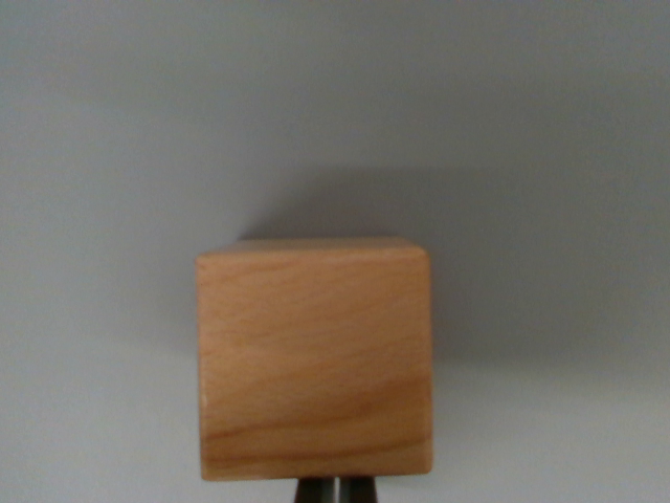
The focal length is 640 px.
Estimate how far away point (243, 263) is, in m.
0.11
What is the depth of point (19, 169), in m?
0.15
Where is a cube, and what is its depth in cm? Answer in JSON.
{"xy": [315, 369], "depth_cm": 11.4}
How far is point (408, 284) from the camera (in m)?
0.11
